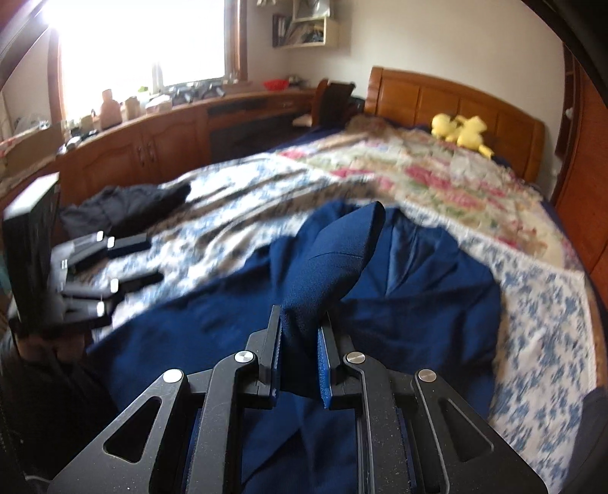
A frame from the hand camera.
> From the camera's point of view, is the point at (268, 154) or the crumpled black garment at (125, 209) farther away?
The point at (268, 154).
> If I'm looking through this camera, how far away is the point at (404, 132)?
About 124.5 centimetres.
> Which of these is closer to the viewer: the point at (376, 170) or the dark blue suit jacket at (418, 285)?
The dark blue suit jacket at (418, 285).
